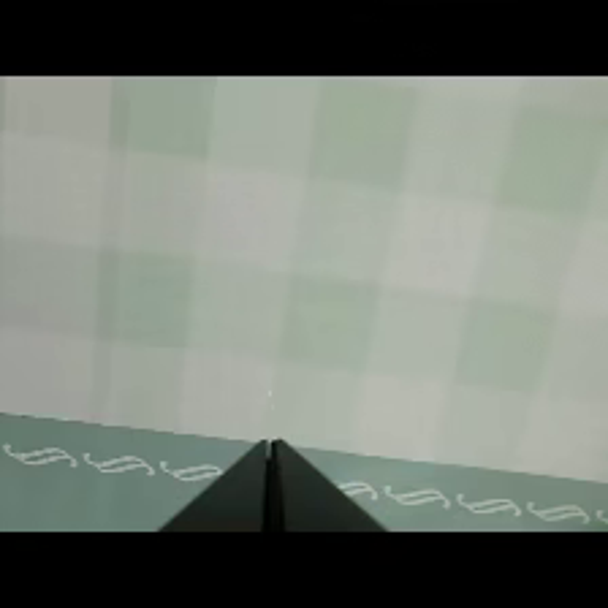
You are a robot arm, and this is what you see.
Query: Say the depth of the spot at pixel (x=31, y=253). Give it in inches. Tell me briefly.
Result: 10.5 in, roughly.
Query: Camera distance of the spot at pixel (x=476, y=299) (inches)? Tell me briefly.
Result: 11.1 in.
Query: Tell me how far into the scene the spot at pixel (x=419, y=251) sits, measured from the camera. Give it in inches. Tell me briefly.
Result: Its depth is about 10.8 in.
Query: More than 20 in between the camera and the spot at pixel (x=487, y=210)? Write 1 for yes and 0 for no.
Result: 0
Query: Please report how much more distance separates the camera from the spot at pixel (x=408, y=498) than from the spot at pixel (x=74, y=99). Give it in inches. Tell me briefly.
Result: Looks like 2.7 in.
